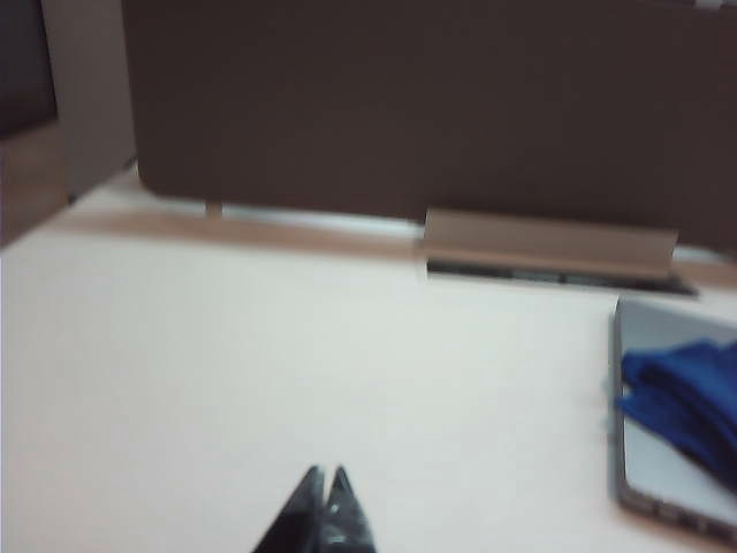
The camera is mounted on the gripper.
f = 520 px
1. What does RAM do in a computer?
It temporarily holds the data and programs the computer is using.
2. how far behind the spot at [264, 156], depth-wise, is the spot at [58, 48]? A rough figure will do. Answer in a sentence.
The gap is 140 centimeters.
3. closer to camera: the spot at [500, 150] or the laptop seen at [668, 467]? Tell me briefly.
the laptop seen at [668, 467]
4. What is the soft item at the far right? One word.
Cloth
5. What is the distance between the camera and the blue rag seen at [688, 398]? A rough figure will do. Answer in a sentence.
It's roughly 42 centimeters from the lens.
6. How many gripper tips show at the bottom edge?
Two tips
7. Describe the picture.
A blurry view of a white desk with a dark panel behind it, a blue cloth on a grey laptop-like object at the right, and dark gripper tips at the bottom.
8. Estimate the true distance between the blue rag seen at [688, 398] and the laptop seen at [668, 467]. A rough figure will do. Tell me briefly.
Around 6 centimeters.
